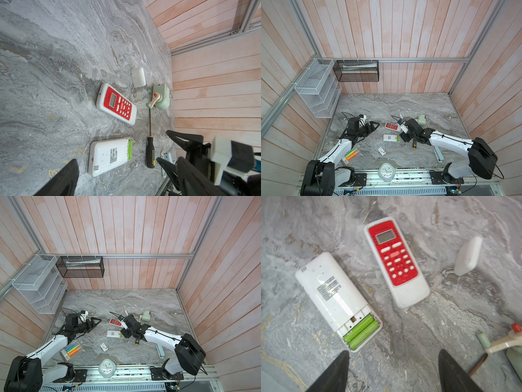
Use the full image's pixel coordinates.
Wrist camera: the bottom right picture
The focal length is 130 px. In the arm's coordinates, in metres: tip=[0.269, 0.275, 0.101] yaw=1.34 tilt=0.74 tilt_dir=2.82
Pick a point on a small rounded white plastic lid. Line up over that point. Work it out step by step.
Small rounded white plastic lid: at (468, 255)
Spot straight below the gripper: (386, 340)
Offset right in the image ≈ 0.119 m
Offset up in the image ≈ 0.111 m
Image right, in the arm's axes = (cos(yaw), sin(yaw)) = (cos(1.34), sin(1.34)) = (0.229, 0.973)
Image up, in the arm's axes = (-sin(yaw), cos(yaw)) = (-0.973, 0.229)
Move = offset right * image right + offset up * image up = 0.119 * (0.229, 0.973) + 0.111 * (-0.973, 0.229) = (-0.081, 0.141) m
New position = tip + move = (0.269, 0.275) + (-0.081, 0.141) = (0.188, 0.416) m
Length of the move = sqrt((-0.081)^2 + 0.141^2) = 0.163 m
Lined up before moving (within 0.02 m)? 0.163 >= 0.02, so no
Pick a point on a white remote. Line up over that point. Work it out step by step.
White remote: at (332, 291)
Spot straight below the gripper: (386, 340)
Offset right in the image ≈ -0.072 m
Offset up in the image ≈ 0.060 m
Image right, in the arm's axes = (cos(yaw), sin(yaw)) = (cos(1.34), sin(1.34)) = (0.229, 0.973)
Image up, in the arm's axes = (-sin(yaw), cos(yaw)) = (-0.973, 0.229)
Move = offset right * image right + offset up * image up = -0.072 * (0.229, 0.973) + 0.060 * (-0.973, 0.229) = (-0.075, -0.056) m
New position = tip + move = (0.269, 0.275) + (-0.075, -0.056) = (0.194, 0.219) m
Length of the move = sqrt((-0.075)^2 + (-0.056)^2) = 0.094 m
Lined up before moving (within 0.02 m)? 0.094 >= 0.02, so no
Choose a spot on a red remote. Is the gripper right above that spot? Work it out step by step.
Red remote: at (395, 259)
Spot straight below the gripper: (386, 340)
Offset right in the image ≈ 0.012 m
Offset up in the image ≈ 0.106 m
Image right, in the arm's axes = (cos(yaw), sin(yaw)) = (cos(1.34), sin(1.34)) = (0.229, 0.973)
Image up, in the arm's axes = (-sin(yaw), cos(yaw)) = (-0.973, 0.229)
Move = offset right * image right + offset up * image up = 0.012 * (0.229, 0.973) + 0.106 * (-0.973, 0.229) = (-0.100, 0.036) m
New position = tip + move = (0.269, 0.275) + (-0.100, 0.036) = (0.169, 0.311) m
Length of the move = sqrt((-0.100)^2 + 0.036^2) = 0.106 m
Lined up (within 0.02 m)? 0.106 >= 0.02, so no
